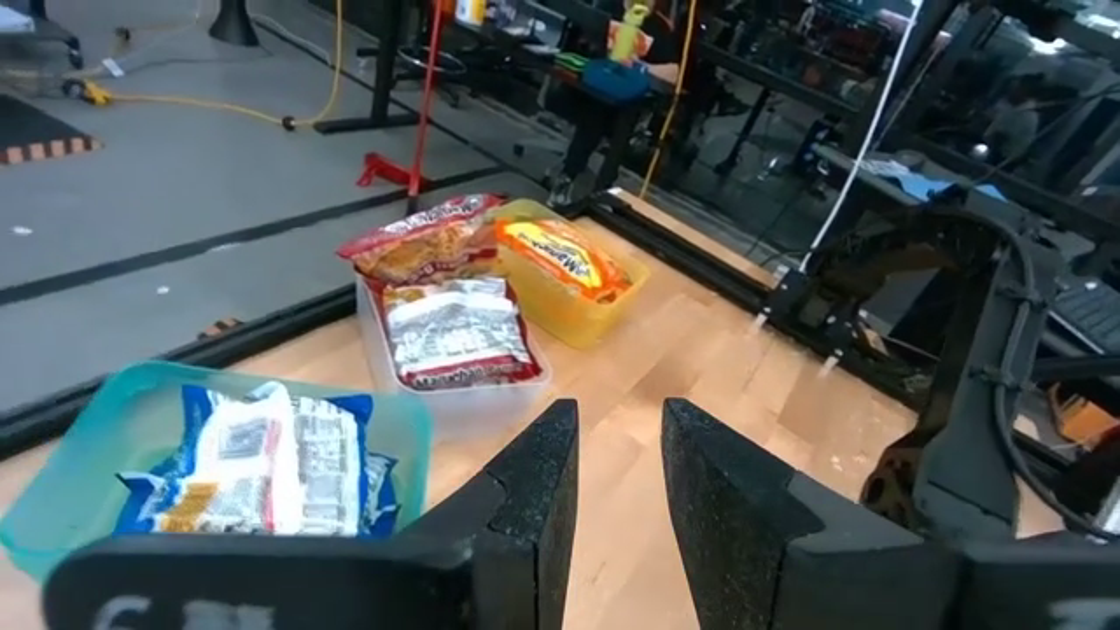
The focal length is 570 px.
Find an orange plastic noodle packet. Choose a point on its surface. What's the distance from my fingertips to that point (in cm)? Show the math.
Where the fingertips would meet: at (617, 419), depth ≈ 11.0 cm
Orange plastic noodle packet: at (546, 238), depth ≈ 61.2 cm
Ahead = object depth − fingertip depth = 61.2 − 11.0 = 50.2 cm
Right of the fingertips ≈ -3.0 cm
Down from the fingertips ≈ -10.7 cm
Straight-line distance = √(ahead² + right² + down²) = √(50.2² + (-3.0)² + (-10.7)²) = 51.4 cm
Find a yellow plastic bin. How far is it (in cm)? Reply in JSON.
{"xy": [581, 321], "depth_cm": 58.1}
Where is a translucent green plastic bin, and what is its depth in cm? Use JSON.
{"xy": [123, 436], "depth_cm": 34.4}
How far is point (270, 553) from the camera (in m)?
0.035
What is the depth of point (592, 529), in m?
0.427
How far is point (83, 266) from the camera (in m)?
1.527
